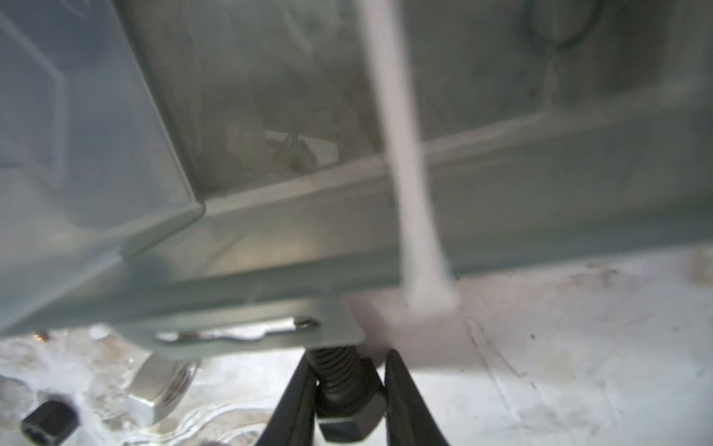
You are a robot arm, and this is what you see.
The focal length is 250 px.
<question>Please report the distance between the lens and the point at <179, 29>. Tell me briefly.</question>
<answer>2.6 inches.</answer>
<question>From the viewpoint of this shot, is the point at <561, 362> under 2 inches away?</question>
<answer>No</answer>
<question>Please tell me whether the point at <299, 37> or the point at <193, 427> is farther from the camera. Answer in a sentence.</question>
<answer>The point at <193, 427> lies farther out.</answer>
